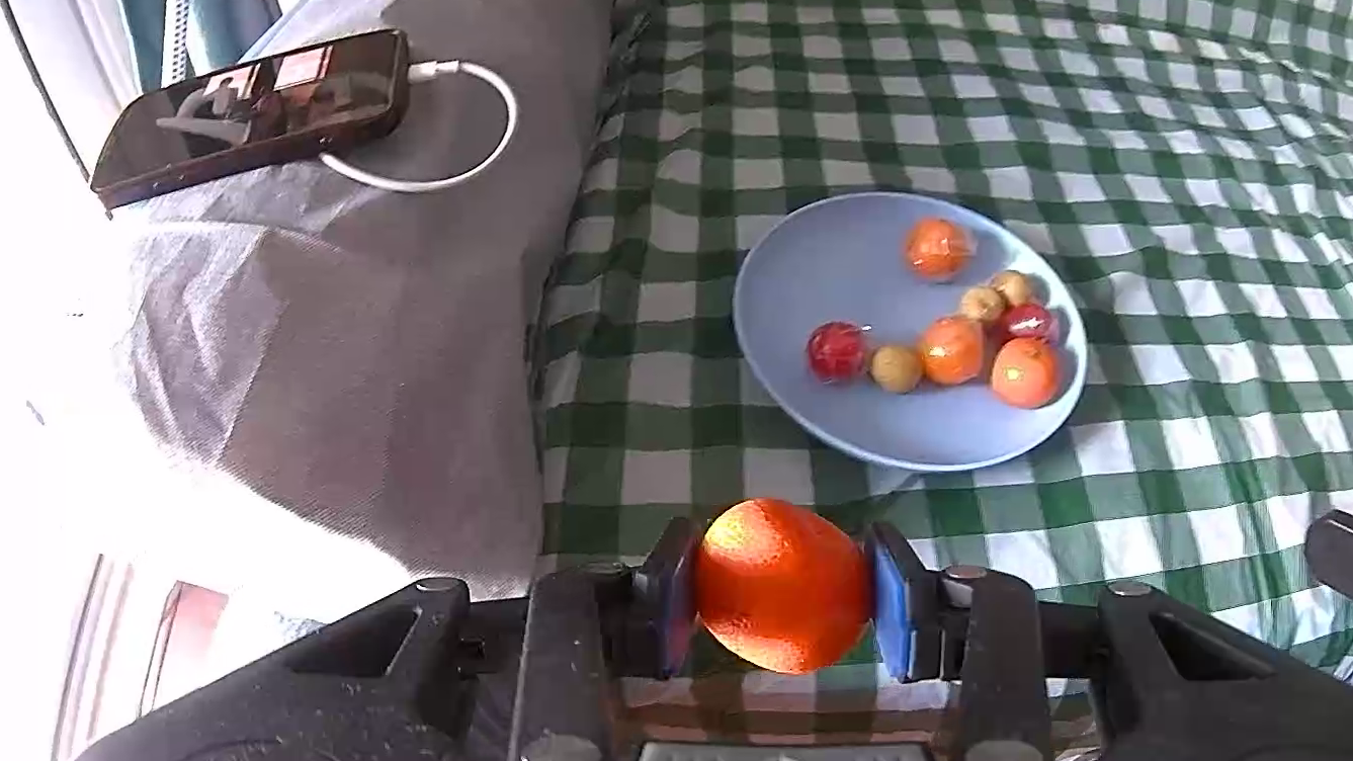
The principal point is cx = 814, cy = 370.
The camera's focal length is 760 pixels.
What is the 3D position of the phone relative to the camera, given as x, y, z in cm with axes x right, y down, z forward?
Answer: -20.2, -10.6, 25.6
